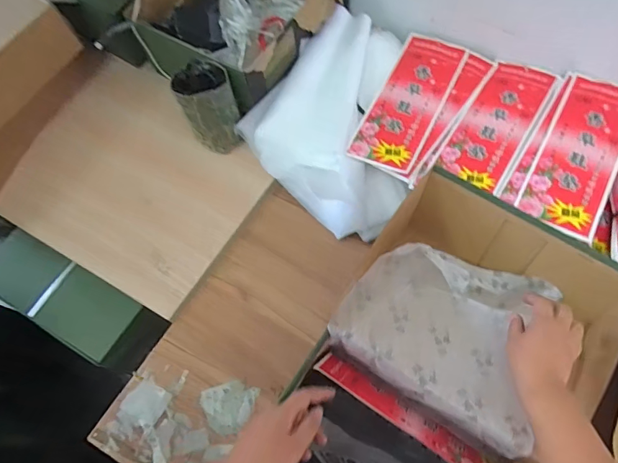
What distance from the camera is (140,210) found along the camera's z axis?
75.4 cm

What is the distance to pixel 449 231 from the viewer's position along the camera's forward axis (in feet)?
2.18

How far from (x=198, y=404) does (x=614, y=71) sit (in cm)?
87.2

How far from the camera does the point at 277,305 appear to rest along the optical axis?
2.358 ft

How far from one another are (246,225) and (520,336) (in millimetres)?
473

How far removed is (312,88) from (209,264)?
35.4cm

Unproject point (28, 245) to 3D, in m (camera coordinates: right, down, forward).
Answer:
(-0.523, 0.034, 0.886)

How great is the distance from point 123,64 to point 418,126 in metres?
0.58

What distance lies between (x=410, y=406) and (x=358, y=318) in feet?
0.50

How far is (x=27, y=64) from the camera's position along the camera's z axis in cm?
81.3

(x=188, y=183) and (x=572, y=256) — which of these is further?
(x=188, y=183)

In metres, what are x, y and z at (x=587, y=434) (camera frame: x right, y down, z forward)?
(0.252, 0.183, 0.347)

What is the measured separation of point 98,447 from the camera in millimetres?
651

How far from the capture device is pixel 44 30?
0.81 metres

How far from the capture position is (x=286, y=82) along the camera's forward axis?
81.0 cm

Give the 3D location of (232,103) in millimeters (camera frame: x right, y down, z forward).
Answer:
(-118, -204, 751)

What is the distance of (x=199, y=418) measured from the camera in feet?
2.12

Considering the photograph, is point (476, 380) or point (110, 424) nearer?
point (476, 380)

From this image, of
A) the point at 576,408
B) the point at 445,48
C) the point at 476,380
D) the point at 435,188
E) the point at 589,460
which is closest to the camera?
the point at 589,460

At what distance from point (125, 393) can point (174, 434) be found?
10.3 centimetres

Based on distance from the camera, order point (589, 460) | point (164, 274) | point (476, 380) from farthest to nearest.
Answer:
point (164, 274) → point (476, 380) → point (589, 460)

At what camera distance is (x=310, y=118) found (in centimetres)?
76.7

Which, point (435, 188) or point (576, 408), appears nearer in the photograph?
point (576, 408)
